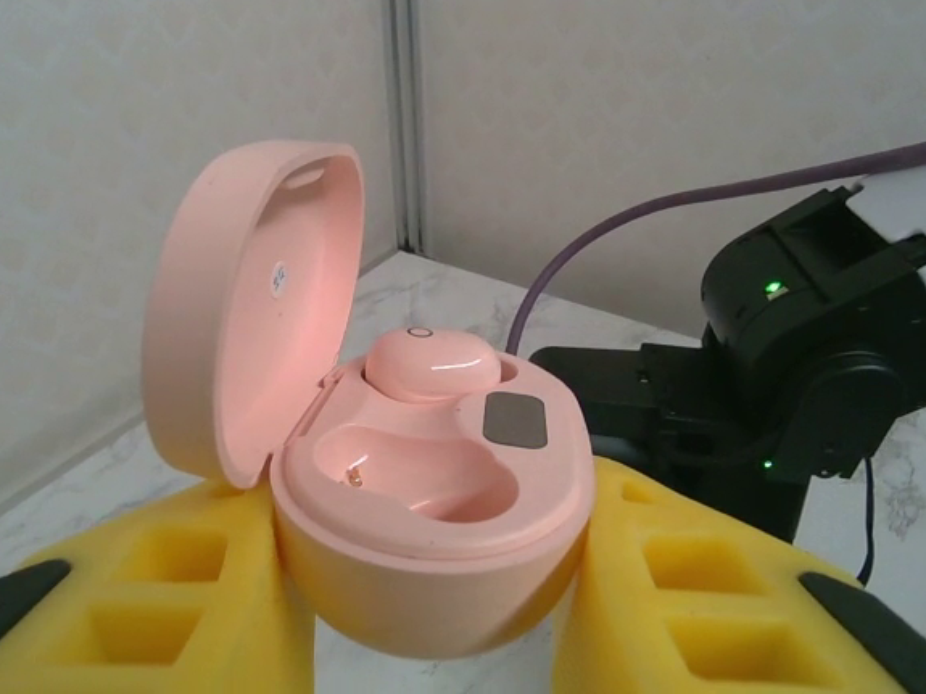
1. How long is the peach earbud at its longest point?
21mm.
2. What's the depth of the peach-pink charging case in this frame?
62mm.
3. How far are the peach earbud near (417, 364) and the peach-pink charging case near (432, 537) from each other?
36mm.
